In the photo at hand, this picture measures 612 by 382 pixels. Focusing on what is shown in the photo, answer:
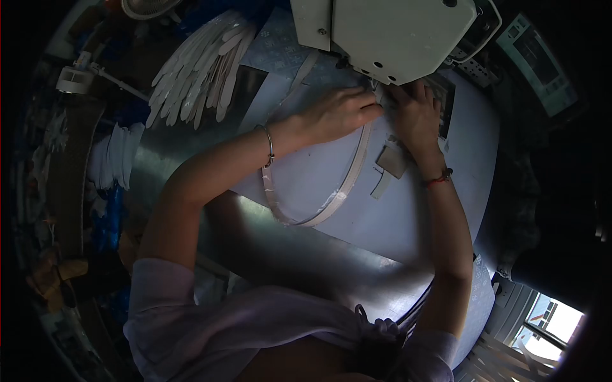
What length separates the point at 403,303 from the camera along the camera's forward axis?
1.003 feet

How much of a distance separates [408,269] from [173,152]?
1.700 feet

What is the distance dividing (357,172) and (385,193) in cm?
10.3

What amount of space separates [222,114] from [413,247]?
1.389ft

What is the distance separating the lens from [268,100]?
30.5 cm

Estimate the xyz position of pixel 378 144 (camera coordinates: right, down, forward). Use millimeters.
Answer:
(111, -76, 306)

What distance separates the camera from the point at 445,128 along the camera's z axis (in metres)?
0.29

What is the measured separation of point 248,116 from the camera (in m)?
0.31

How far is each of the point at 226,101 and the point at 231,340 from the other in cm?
36.6

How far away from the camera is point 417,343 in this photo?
0.18 m

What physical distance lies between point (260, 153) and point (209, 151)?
73mm

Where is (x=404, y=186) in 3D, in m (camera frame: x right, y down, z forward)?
(0.157, -0.006, 0.304)

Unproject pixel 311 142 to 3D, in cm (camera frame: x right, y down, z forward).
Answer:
(0.1, -6.8, 27.8)

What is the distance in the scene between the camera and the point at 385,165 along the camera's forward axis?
30.4 cm

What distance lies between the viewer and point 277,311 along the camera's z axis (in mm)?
209

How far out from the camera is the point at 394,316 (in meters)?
0.31

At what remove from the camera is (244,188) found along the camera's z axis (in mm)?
306

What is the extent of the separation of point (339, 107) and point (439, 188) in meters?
0.19
